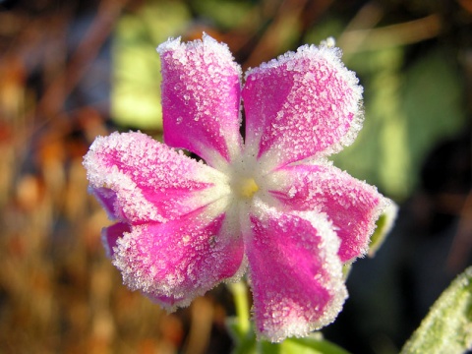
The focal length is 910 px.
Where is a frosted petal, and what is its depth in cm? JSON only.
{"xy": [148, 179], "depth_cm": 8.3}
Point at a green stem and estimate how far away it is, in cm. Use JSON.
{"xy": [241, 305], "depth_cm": 10.5}
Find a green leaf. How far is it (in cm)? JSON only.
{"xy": [383, 228], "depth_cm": 9.2}
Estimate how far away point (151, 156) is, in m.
0.083
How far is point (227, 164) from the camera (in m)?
0.087
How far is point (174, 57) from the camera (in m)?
0.084
